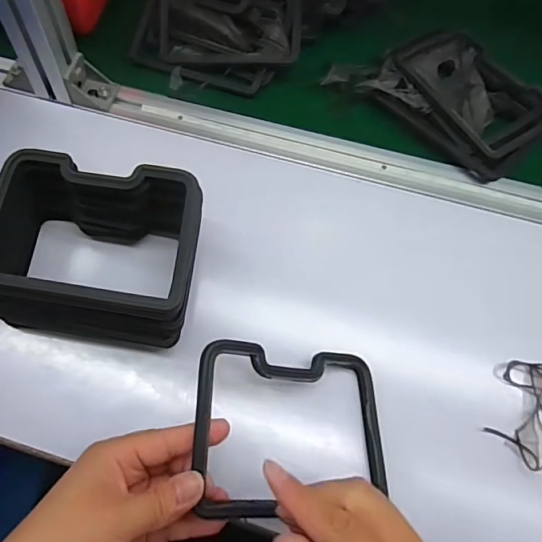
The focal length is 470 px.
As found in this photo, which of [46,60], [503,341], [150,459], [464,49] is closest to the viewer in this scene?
[150,459]

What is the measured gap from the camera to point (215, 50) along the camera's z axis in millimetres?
480

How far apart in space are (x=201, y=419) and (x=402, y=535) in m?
0.125

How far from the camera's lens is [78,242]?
49.6cm

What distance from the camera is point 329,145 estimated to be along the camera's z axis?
1.577ft

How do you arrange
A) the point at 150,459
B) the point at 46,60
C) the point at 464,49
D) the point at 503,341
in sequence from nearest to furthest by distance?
the point at 150,459 → the point at 46,60 → the point at 503,341 → the point at 464,49

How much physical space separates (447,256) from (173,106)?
0.306 metres

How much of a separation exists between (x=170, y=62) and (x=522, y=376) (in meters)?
0.429

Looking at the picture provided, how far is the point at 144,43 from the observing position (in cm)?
46.6

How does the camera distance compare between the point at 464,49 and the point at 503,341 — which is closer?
the point at 503,341

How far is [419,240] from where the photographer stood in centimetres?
47.7

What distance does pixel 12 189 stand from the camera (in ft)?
1.048

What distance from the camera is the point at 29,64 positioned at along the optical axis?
396 millimetres

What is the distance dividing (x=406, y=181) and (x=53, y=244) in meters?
0.367

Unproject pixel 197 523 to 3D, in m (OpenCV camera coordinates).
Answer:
(-0.050, 0.154, 0.315)

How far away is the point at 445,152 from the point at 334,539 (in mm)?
365

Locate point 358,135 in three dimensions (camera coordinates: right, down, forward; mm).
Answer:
(87, -145, 496)

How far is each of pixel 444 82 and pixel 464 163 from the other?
94 mm

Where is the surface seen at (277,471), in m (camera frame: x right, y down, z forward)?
(0.000, 0.108, 0.283)

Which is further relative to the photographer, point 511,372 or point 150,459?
point 511,372

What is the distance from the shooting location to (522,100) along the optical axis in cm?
50.2

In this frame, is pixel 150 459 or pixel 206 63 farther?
pixel 206 63

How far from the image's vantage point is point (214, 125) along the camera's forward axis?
0.457 m
